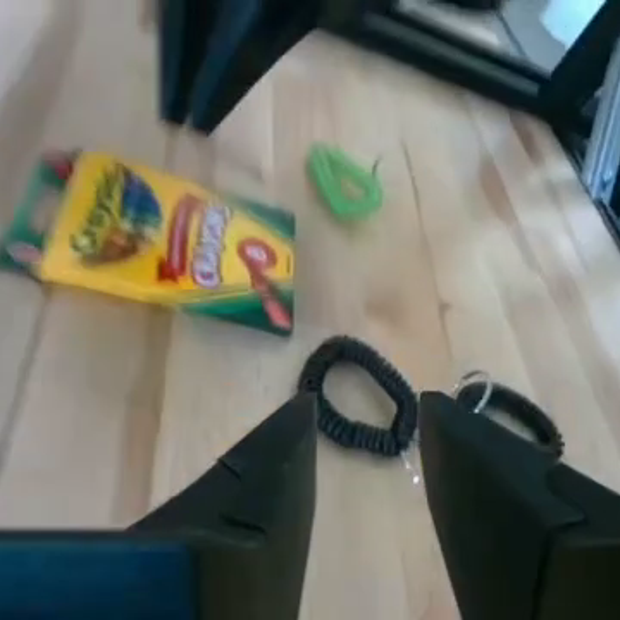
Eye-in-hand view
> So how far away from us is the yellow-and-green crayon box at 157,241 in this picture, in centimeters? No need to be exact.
I'd say 22 cm.
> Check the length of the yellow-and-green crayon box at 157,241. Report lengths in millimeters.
It's 97 mm long.
